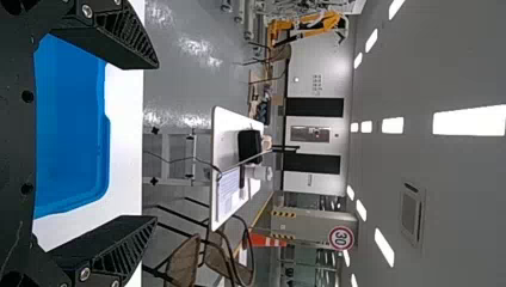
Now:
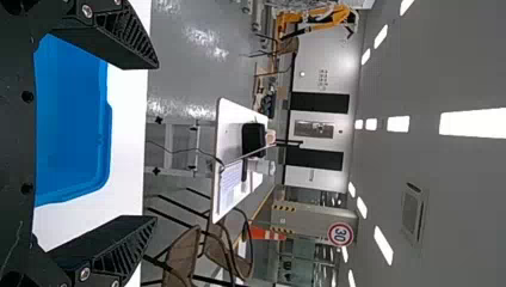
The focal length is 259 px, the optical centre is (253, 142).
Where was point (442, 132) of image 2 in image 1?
[435, 132]
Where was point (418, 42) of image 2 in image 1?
[408, 45]
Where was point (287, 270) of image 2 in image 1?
[289, 277]
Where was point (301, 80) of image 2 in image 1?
[295, 86]
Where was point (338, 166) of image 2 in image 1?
[335, 170]
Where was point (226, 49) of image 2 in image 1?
[219, 58]
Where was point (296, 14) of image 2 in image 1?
[288, 22]
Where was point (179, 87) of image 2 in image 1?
[174, 97]
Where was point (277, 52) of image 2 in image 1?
[270, 59]
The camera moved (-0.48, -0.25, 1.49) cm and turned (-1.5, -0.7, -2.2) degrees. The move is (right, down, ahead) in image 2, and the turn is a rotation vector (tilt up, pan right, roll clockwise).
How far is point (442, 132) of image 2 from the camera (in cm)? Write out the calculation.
Match in image 1: (435, 132)
Lens distortion: small
Corrected for the turn = (435, 132) rotated by (1.5, 0.7, 2.2) degrees = (440, 132)
Parallax in x = 440 − 442 = -2 px, too small to triangulate
Depth by eye ≈ 322.5 cm
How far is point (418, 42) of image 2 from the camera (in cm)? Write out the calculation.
Match in image 1: (408, 45)
Lens distortion: small
Corrected for the turn = (408, 45) rotated by (1.5, 0.7, 2.2) degrees = (418, 43)
Parallax in y = 43 − 42 = 1 px, too small to triangulate
Depth by eye ≈ 446.8 cm
